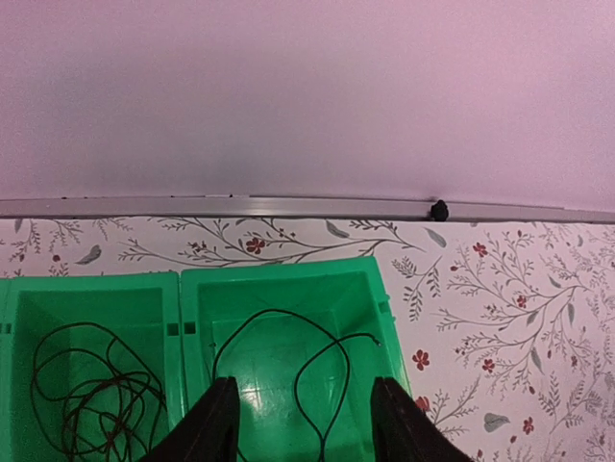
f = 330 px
**Question:** Check if pixel <523, 67> is closer to camera than pixel <392, 215>. Yes or no?
**Answer:** Yes

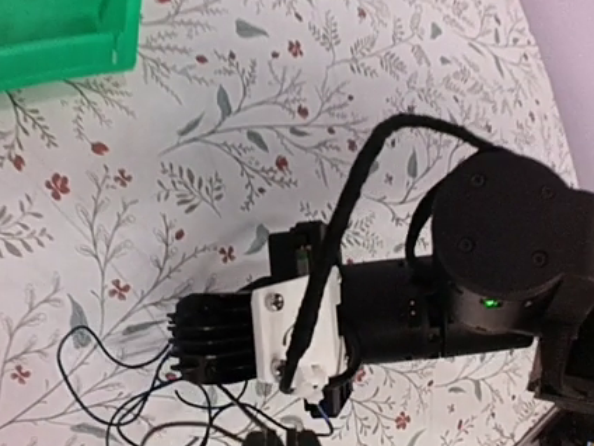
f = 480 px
**Question:** Check if pixel <185, 30> is closer to camera than pixel <450, 323>. Yes or no?
**Answer:** No

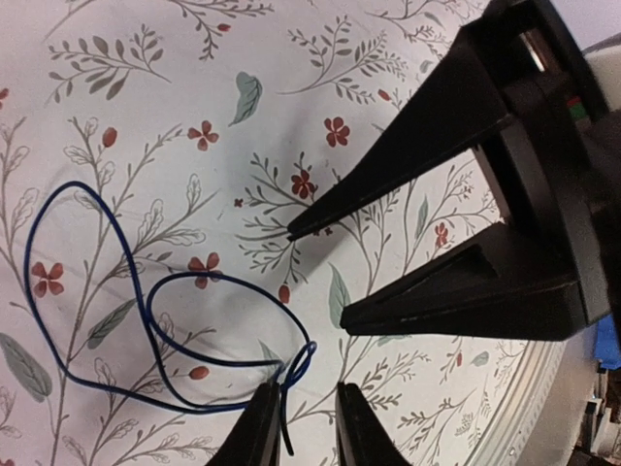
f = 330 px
**Question:** Check if pixel <429, 163> is closer to camera than pixel <397, 283>. Yes or no?
**Answer:** Yes

